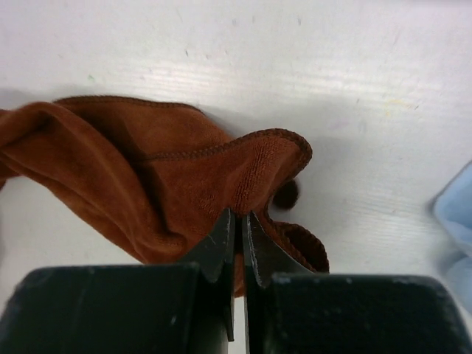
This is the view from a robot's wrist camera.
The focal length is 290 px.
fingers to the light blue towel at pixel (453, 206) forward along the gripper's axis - 2.5cm
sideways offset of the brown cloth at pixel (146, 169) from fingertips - 7.2cm to the left
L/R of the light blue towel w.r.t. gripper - right
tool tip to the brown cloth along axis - 6.7cm
